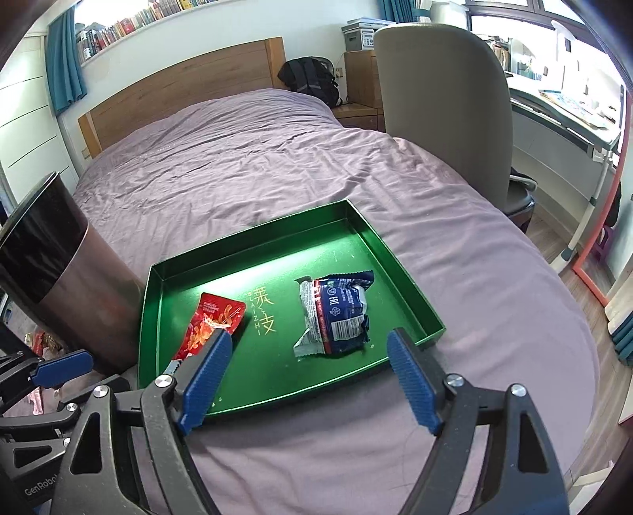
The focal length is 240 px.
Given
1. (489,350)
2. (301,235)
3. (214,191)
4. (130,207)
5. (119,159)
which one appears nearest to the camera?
(489,350)

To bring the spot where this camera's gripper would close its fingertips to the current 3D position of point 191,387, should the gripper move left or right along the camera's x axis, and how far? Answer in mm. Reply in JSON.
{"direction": "left", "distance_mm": 43}

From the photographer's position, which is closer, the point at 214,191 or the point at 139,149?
the point at 214,191

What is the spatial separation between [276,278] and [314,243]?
0.239ft

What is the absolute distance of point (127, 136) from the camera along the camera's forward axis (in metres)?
1.02

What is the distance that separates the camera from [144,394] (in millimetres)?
60

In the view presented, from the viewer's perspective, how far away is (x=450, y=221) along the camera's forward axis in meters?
0.32

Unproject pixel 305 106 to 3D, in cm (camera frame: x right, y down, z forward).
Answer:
(-2.0, -81.2, 105.4)

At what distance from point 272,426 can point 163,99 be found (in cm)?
185.6

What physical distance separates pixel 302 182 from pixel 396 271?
0.26 m

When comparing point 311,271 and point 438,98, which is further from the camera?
point 438,98

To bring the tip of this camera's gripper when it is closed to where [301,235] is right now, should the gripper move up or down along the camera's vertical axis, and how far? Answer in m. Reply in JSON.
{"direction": "up", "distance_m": 0.078}

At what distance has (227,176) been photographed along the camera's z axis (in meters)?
0.52

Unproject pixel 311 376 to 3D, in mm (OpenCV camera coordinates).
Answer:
(3, 103, 209)

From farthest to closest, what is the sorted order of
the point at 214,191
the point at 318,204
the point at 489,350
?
the point at 214,191 > the point at 318,204 > the point at 489,350

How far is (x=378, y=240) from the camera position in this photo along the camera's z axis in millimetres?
274

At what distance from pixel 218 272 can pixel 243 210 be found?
4.81 inches

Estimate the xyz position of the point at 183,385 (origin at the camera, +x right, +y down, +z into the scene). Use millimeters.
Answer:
(-44, 42, 70)

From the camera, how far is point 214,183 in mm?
494

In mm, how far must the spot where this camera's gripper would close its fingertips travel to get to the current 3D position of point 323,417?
104

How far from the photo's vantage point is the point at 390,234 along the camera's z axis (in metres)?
0.31

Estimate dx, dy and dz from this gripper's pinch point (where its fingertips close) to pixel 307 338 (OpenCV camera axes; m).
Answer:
(-0.002, 0.030, 0.085)

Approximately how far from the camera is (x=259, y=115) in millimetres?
959

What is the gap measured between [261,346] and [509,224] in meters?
0.44

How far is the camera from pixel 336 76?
1.41 meters

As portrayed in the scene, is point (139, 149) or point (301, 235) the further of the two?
point (139, 149)

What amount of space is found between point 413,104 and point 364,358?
22.88 inches
